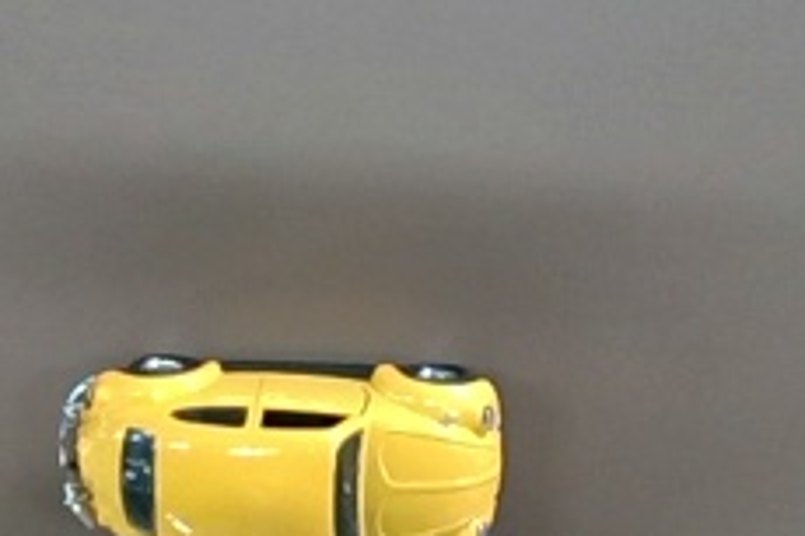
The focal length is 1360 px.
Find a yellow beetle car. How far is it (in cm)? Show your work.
Position in the image: (274, 460)
Edge pixels: (60, 456), (504, 470)
Apparent size = √((504 - 60)² + (470 - 456)²) = 444 px
True size ≈ 11.2 cm
Distance from the camera = focal length × true size / apparent size = 1360 × 11.2 / 444 = 34.3 cm
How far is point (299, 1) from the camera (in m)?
0.326
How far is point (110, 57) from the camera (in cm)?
33.2
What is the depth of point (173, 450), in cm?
31.8
